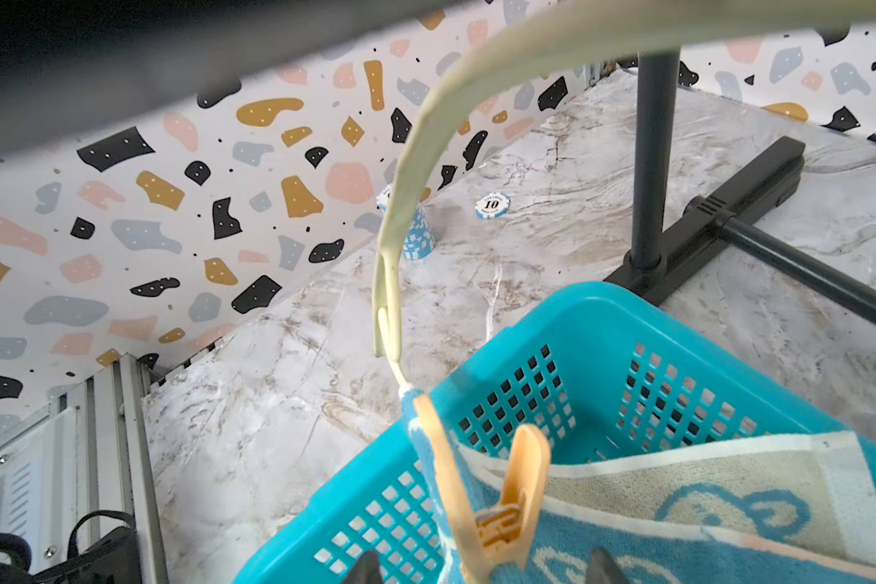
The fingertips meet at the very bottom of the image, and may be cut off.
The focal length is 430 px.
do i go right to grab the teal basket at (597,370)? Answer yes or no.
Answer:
yes
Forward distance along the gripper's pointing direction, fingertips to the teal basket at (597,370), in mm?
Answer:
Looks like 174 millimeters.
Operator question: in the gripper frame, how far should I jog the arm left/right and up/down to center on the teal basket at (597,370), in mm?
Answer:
Go 71 millimeters right and 59 millimeters down.
